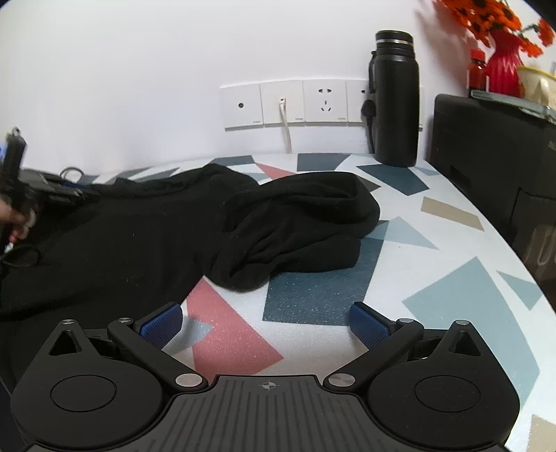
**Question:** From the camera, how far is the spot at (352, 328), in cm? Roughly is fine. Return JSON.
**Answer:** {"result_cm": 12}

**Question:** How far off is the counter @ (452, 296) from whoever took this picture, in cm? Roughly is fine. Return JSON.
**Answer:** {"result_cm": 14}

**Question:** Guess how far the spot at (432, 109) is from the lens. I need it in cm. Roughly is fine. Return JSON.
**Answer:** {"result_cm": 36}

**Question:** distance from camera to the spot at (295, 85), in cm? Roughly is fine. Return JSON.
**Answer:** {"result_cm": 40}

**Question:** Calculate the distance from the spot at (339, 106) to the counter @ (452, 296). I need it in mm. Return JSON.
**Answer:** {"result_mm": 382}

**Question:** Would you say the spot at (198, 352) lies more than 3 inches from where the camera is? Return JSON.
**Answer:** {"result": true}

